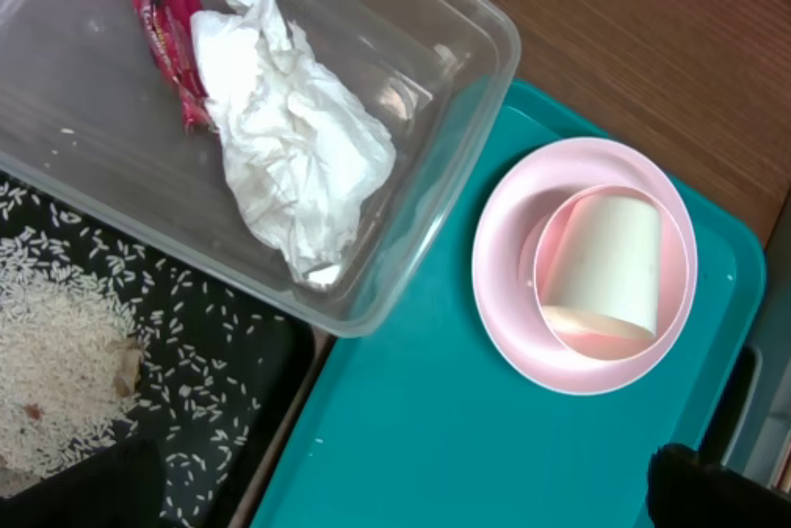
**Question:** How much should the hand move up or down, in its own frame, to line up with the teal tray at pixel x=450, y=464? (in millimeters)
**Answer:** 209 millimeters down

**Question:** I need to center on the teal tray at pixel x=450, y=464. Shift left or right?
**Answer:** Right

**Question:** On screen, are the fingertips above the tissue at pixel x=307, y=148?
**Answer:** Nope

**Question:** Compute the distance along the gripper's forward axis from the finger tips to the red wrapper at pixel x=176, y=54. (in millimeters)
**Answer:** 232 millimeters

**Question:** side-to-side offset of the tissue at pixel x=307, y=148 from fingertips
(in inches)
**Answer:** 2.4 inches to the left

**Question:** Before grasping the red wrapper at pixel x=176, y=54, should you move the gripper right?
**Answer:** Nope

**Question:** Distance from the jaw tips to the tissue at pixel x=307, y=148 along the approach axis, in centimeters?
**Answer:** 23.4 centimeters

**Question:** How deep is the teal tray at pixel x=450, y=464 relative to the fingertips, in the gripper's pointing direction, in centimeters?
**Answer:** 20.4 centimeters

